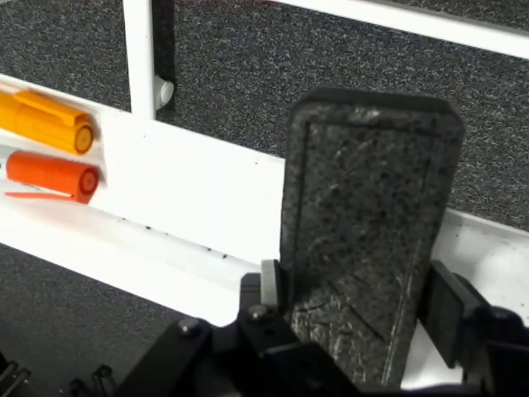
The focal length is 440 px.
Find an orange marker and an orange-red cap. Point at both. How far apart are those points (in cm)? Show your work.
Orange marker: at (24, 111), depth ≈ 19.5 cm
Orange-red cap: at (58, 174), depth ≈ 21.0 cm
Difference in the image plane ≈ 2.7 cm
Depth difference = 21.0 - 19.5 = 1.5 cm
Distance = sqrt(difference in the image plane^2 + depth difference^2) = sqrt(2.7^2 + 1.5^2) = 3.1 cm
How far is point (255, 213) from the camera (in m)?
0.197
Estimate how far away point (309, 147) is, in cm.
13.4
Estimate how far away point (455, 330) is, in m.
0.132
